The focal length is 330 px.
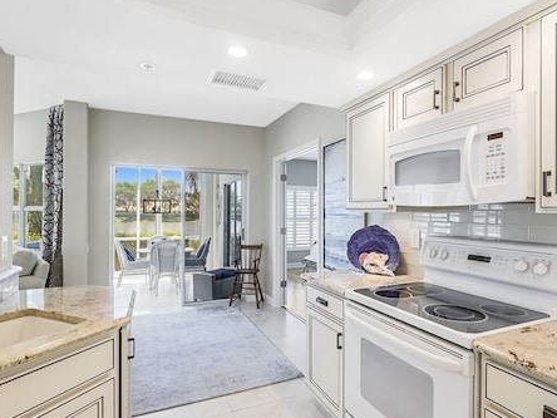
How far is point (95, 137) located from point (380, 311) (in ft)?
14.8

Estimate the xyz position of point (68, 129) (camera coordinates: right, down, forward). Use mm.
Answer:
(-2630, -983, 4360)

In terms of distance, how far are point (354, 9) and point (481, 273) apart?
1.60 metres

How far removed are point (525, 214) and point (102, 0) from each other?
228 centimetres

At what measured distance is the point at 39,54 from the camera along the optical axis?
7.22 ft

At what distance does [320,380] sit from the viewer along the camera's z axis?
220 cm

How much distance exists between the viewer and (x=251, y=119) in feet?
16.6

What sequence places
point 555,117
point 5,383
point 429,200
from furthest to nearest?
1. point 429,200
2. point 555,117
3. point 5,383

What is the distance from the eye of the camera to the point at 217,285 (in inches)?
204

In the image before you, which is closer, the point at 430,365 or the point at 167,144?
the point at 430,365

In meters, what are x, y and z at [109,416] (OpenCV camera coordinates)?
(-0.71, 0.88, 1.41)

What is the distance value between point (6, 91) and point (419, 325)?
2776 mm

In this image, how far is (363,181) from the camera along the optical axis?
245cm

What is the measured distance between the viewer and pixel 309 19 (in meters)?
1.89

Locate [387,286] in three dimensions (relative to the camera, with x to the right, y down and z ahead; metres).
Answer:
(0.67, 0.48, 1.98)

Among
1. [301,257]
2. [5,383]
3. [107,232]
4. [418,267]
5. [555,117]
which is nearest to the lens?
[5,383]

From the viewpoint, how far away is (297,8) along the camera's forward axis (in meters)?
1.86

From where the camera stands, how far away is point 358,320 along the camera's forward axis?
5.77ft

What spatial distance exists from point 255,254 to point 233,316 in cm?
113

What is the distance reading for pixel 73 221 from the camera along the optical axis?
14.2 ft

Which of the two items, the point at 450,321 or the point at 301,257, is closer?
the point at 450,321

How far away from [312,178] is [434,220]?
518 cm
